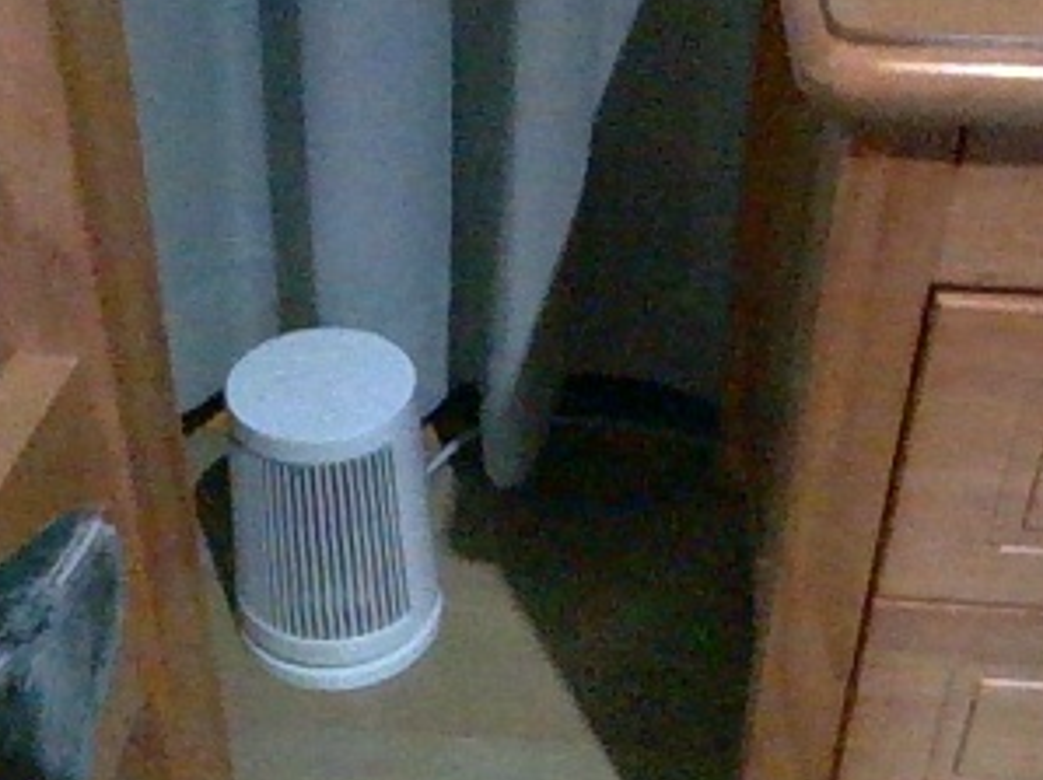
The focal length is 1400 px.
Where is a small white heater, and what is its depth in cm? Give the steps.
Location: (327, 466)
Edges: (318, 329), (346, 688)
Size in the image = √((346 − 318)² + (688 − 329)²) = 360 px
Real size ≈ 21.7 cm
Depth = focal length × real size / size in the image = 1400 × 21.7 / 360 = 84.4 cm
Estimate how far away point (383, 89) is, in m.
0.83
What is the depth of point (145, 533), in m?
0.50
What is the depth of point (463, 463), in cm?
101.3
